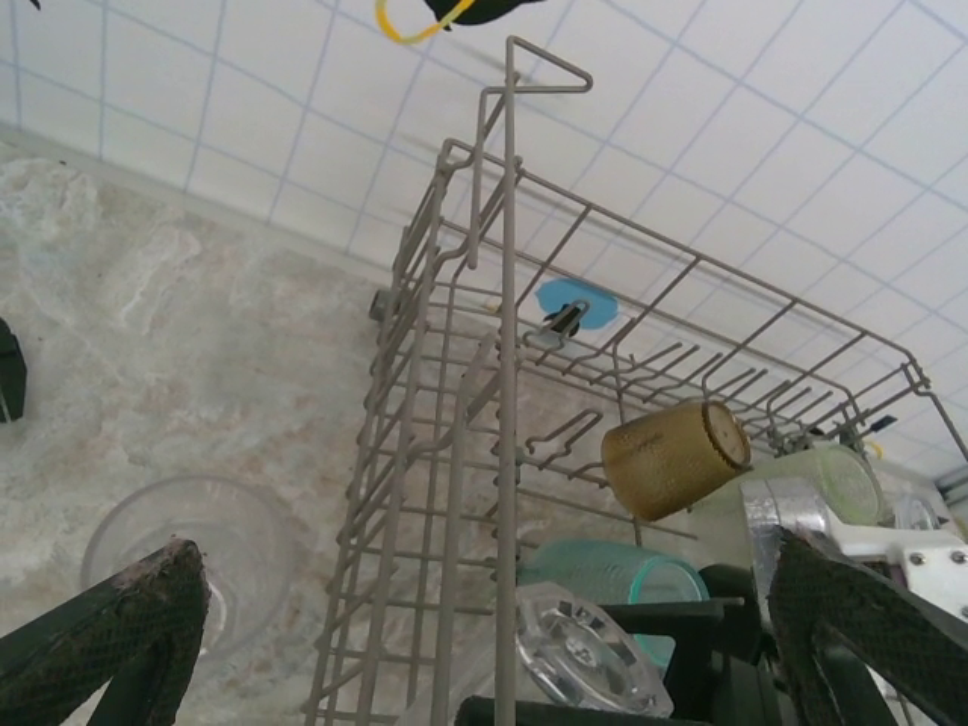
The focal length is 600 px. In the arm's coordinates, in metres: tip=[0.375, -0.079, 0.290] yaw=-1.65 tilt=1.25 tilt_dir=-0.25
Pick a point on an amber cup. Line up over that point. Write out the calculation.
Amber cup: pixel (676, 454)
Where the gripper would land: below the picture
Offset right in the picture ~ 0.215 m
Offset up in the picture ~ 0.175 m
Picture right, in the arm's axes = (cos(yaw), sin(yaw)) = (cos(-1.65), sin(-1.65)) = (-0.079, -0.997)
Picture up, in the arm's axes = (-sin(yaw), cos(yaw)) = (0.997, -0.079)
Move = offset right * picture right + offset up * picture up = 0.215 * (-0.079, -0.997) + 0.175 * (0.997, -0.079) = (0.157, -0.228) m
New position = tip + move = (0.375, -0.079) + (0.157, -0.228) = (0.532, -0.307) m
Distance to move = sqrt(0.157**2 + (-0.228)**2) = 0.277 m
Lined up already (within 0.02 m)? 0.277 >= 0.02, so no
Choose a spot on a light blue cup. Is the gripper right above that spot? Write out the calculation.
Light blue cup: pixel (611, 575)
Where the gripper would land: below the picture
Offset right in the picture ~ 0.155 m
Offset up in the picture ~ 0.087 m
Picture right, in the arm's axes = (cos(yaw), sin(yaw)) = (cos(-1.65), sin(-1.65)) = (-0.079, -0.997)
Picture up, in the arm's axes = (-sin(yaw), cos(yaw)) = (0.997, -0.079)
Move = offset right * picture right + offset up * picture up = 0.155 * (-0.079, -0.997) + 0.087 * (0.997, -0.079) = (0.074, -0.161) m
New position = tip + move = (0.375, -0.079) + (0.074, -0.161) = (0.449, -0.240) m
Distance to move = sqrt(0.074**2 + (-0.161)**2) = 0.177 m
Lined up (within 0.02 m)? 0.177 >= 0.02, so no
